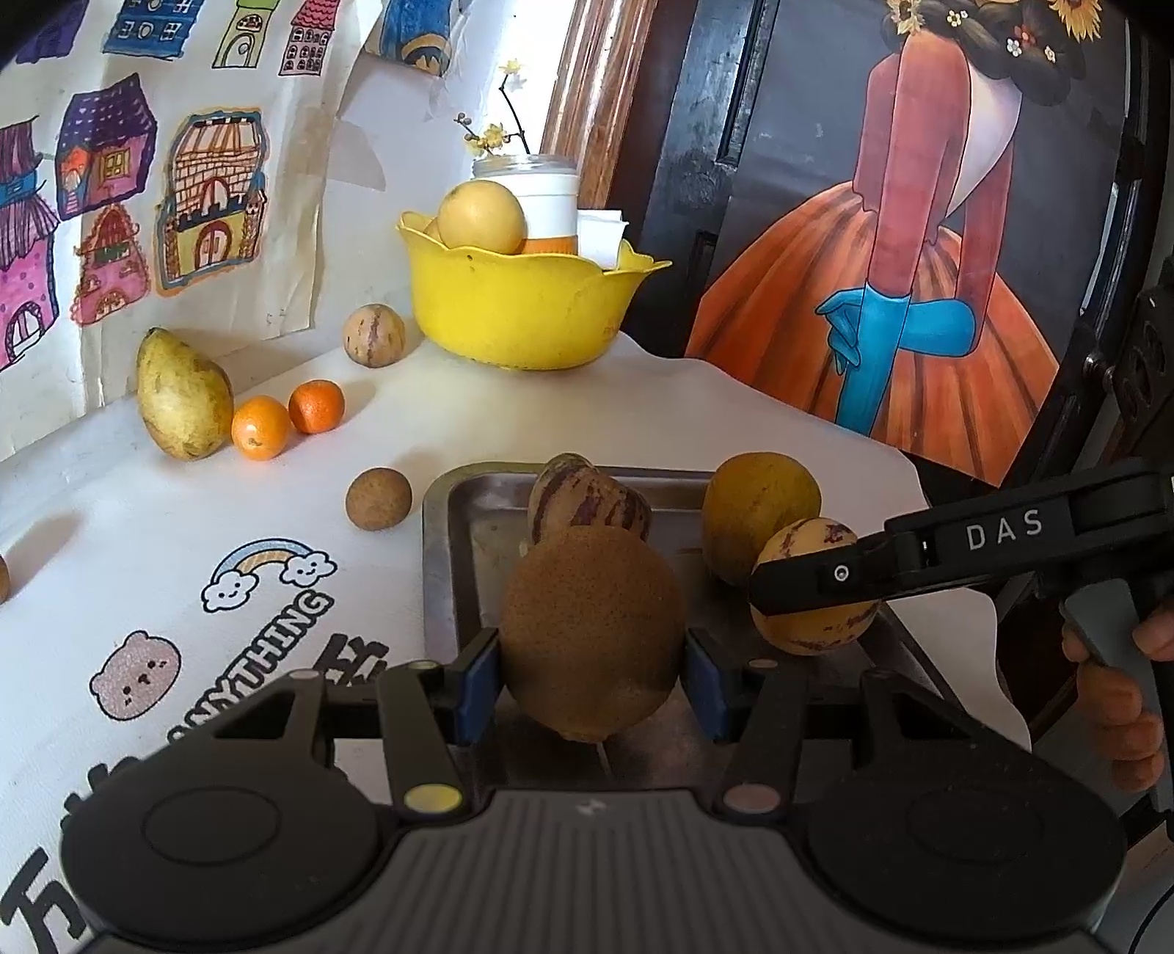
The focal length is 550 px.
> Would a 2 cm slot accommodate the brown fruit located at <591, 632> widthwise?
No.
> From where this photo was taken, how far away is the brown fruit located at <591, 632>?
12.7 cm.
